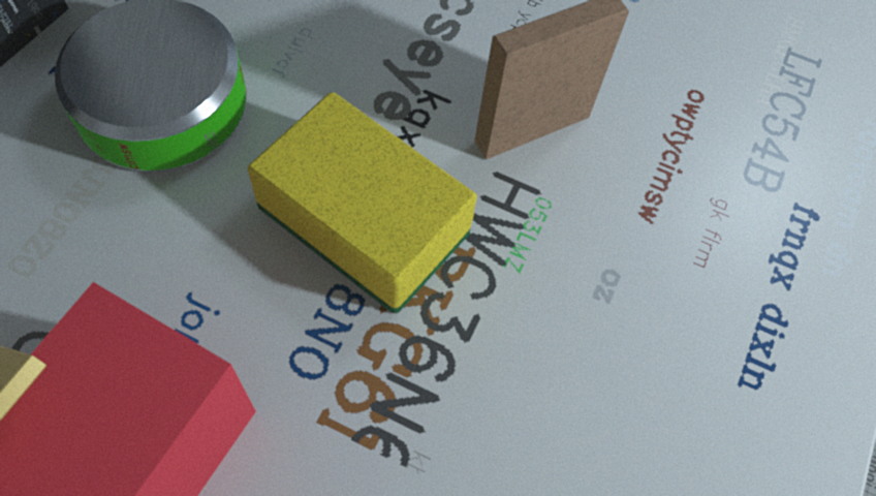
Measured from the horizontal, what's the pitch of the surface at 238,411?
90°.
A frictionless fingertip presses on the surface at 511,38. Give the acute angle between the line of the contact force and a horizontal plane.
90°.
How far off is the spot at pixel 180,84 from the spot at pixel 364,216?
11.2 cm.
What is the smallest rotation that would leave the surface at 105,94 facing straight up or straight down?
0°.
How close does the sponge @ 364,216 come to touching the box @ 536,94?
3.7 cm.
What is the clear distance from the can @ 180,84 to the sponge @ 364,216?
3.5 cm.
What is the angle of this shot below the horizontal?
63°.
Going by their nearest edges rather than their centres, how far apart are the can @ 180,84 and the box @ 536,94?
11.7 cm.
